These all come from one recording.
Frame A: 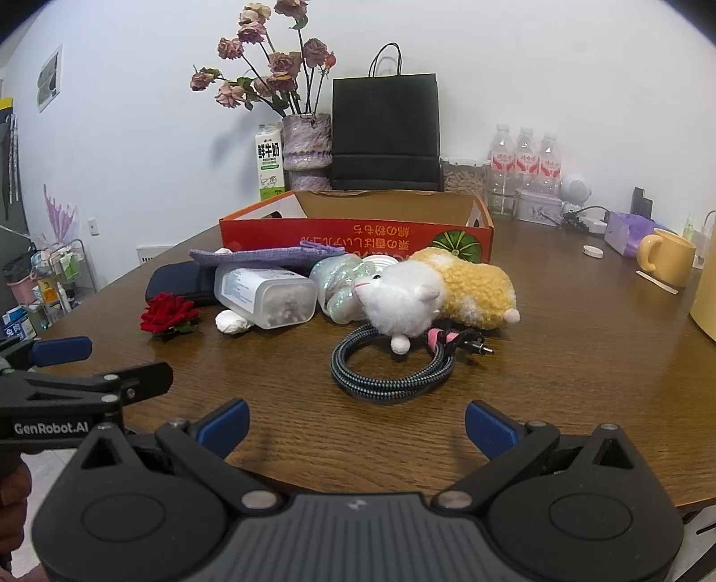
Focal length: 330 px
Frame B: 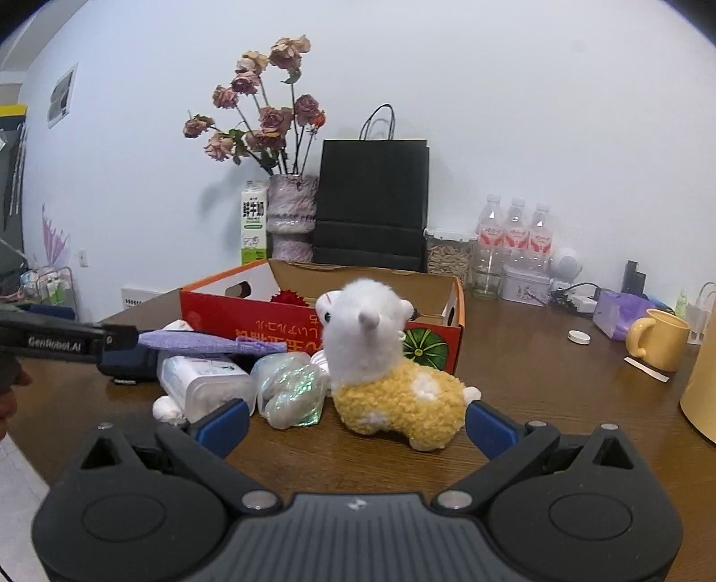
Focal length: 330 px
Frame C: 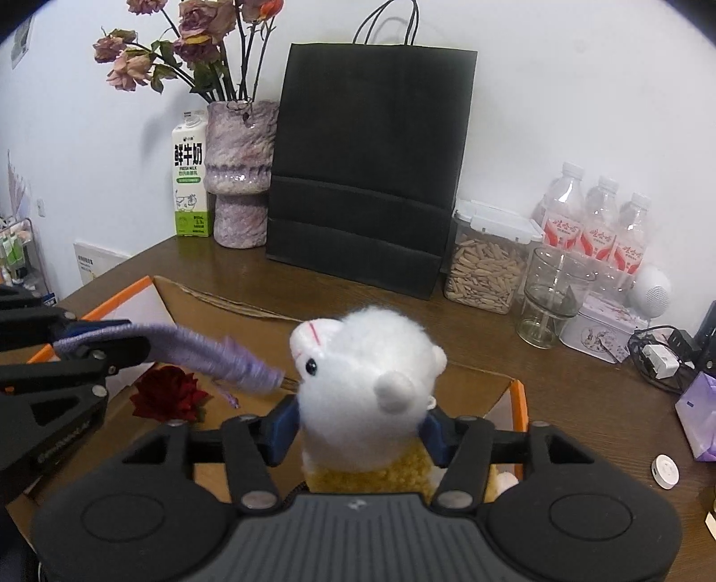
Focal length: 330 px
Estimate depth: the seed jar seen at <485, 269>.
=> Depth: 40.7 centimeters.
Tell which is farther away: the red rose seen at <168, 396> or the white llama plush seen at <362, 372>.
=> The farther one is the red rose.
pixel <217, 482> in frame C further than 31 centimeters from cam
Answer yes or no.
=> No
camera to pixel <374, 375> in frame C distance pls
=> About 10.7 centimeters.
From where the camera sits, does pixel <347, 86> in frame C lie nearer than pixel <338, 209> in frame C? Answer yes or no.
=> Yes
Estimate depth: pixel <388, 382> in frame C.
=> 10.4 centimeters from the camera.
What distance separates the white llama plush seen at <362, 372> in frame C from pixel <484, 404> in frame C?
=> About 16.3 centimeters apart.
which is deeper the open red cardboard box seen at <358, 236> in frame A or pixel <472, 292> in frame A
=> The open red cardboard box seen at <358, 236> in frame A, I'd say.
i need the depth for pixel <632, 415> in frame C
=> That's 28.5 centimeters.
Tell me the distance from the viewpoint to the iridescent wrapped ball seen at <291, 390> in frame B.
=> Roughly 25.2 centimeters.
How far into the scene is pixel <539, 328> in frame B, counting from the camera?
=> That's 52.2 centimeters.
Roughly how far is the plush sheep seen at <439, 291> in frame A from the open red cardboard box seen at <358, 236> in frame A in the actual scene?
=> It's about 15.4 centimeters.
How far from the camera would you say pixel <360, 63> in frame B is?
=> Close to 69.8 centimeters.
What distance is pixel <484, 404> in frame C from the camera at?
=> It's 23.5 centimeters away.
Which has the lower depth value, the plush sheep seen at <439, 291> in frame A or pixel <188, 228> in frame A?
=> Looks like the plush sheep seen at <439, 291> in frame A.
